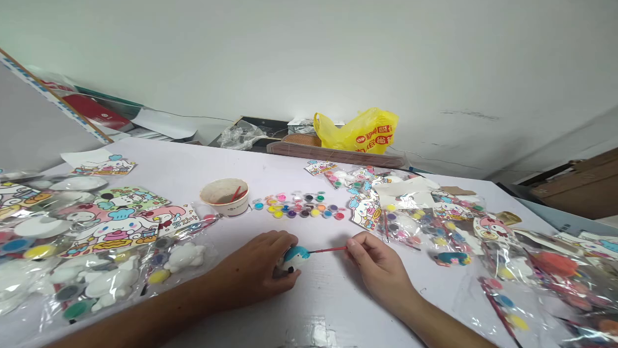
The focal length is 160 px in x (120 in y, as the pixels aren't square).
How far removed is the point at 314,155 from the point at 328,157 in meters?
0.046

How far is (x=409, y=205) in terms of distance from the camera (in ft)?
1.084

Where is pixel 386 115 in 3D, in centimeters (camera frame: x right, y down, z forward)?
(27.3, -27.4, 55.3)

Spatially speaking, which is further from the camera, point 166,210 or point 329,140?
point 329,140

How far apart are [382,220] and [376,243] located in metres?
0.125

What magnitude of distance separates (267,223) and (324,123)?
1.638ft

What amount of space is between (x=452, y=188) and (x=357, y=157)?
0.285 meters

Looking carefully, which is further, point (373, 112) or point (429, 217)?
point (373, 112)

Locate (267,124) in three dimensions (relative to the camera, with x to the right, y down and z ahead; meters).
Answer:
(-0.240, -0.377, 0.877)

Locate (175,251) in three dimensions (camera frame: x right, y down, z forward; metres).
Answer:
(-0.191, 0.146, 0.220)

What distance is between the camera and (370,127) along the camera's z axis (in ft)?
1.875

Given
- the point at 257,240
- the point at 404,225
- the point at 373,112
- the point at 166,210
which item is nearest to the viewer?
the point at 257,240

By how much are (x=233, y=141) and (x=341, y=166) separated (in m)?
0.460

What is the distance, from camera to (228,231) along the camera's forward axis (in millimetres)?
270

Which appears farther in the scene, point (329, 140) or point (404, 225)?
point (329, 140)

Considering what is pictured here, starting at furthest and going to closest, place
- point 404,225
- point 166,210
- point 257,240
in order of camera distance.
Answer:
point 404,225 → point 166,210 → point 257,240

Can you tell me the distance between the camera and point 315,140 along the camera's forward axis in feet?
2.298

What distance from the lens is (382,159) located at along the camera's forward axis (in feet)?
1.521

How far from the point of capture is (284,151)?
46.7cm

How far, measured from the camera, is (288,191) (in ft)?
1.228

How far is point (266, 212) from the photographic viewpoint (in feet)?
1.024

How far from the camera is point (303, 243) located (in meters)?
0.275

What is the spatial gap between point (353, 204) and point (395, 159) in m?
0.234
